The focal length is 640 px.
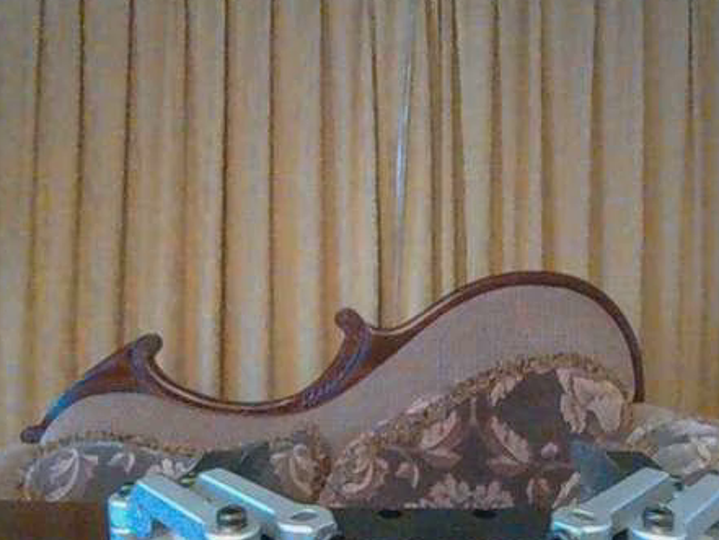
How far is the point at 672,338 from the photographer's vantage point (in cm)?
226.3

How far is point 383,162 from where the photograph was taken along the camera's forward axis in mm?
2311

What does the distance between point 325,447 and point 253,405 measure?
0.973 ft

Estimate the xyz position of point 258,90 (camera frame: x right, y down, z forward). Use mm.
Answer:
(-360, -643, 2353)

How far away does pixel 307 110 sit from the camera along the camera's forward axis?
2.338m

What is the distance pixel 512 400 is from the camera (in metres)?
1.457

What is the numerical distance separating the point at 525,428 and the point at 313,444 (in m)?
0.514

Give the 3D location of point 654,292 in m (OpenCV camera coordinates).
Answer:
(1.076, 0.083, 2.267)

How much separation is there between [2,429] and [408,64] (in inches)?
78.32

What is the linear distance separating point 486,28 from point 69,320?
1.857 m

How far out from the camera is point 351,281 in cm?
227.3

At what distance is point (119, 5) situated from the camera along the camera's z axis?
241.0cm

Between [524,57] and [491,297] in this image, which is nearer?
[491,297]

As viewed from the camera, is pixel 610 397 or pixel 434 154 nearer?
pixel 610 397

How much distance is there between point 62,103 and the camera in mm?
2398

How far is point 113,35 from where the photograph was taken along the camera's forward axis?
7.890ft

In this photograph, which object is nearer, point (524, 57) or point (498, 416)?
point (498, 416)

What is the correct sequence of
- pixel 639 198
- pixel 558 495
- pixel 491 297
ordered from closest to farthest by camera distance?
pixel 558 495 → pixel 491 297 → pixel 639 198

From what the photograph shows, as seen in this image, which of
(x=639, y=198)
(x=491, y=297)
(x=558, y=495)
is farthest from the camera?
(x=639, y=198)

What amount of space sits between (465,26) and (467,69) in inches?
6.19

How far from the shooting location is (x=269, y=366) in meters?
2.311

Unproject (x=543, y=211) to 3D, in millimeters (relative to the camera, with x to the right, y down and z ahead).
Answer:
(672, -213, 2308)

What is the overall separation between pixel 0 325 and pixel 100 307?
37.7 centimetres
